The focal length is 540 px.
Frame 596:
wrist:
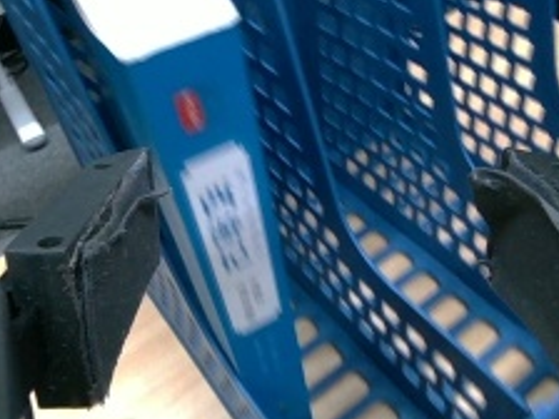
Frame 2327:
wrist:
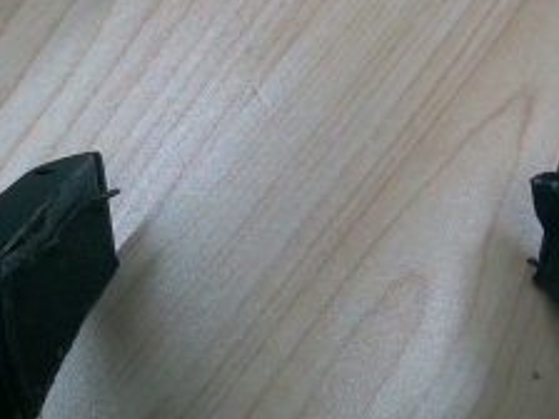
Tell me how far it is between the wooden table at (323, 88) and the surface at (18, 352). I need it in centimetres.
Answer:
7.8
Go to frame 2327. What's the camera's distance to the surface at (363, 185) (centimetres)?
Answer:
10.8
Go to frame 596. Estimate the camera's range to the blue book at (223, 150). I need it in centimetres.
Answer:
15.8
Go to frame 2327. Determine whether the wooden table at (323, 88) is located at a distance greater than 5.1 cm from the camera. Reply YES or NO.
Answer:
YES
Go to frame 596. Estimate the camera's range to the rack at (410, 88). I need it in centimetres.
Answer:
30.3
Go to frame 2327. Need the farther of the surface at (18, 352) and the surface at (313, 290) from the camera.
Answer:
surface at (313, 290)
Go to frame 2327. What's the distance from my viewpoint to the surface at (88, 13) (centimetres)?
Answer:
12.5
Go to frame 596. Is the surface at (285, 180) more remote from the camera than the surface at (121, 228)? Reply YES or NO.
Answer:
YES
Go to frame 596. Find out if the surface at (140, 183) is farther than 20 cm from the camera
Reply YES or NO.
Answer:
NO
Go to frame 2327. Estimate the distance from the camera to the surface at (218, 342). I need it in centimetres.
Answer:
9.6
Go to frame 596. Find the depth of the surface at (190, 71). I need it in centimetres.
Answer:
14.2
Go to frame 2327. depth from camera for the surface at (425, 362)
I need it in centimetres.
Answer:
9.5
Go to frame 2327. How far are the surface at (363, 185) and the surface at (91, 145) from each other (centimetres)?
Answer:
5.6
